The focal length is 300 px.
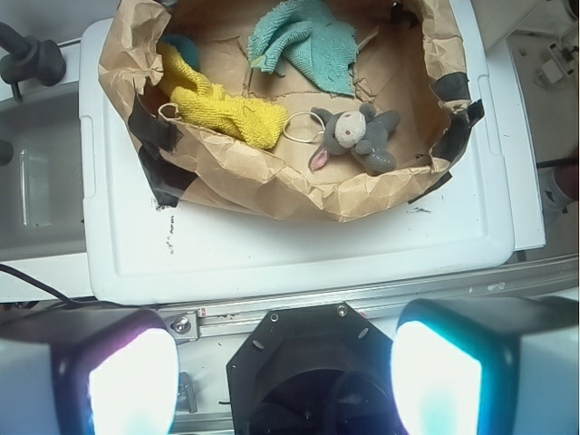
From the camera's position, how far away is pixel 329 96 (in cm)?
30.2

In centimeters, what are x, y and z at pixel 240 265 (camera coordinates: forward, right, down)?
(29.3, -3.4, 4.3)

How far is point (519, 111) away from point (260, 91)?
27.4 centimetres

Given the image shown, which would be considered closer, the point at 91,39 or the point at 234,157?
the point at 234,157

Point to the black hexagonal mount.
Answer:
(308, 372)

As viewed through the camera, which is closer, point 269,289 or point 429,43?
point 429,43

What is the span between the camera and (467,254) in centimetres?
28.7

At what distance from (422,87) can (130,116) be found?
0.842ft

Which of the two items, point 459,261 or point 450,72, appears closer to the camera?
point 450,72

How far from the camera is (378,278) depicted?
11.36 inches

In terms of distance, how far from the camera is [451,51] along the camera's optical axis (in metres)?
0.19

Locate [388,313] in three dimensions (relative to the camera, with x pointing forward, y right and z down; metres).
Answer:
(0.289, 0.111, 0.089)

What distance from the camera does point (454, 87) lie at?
0.611 ft

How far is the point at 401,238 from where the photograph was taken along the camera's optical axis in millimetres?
289

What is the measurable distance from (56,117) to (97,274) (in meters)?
0.18

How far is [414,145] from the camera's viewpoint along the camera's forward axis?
0.937 ft

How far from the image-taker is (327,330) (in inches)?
10.37

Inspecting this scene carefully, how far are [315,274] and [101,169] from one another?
0.24 metres
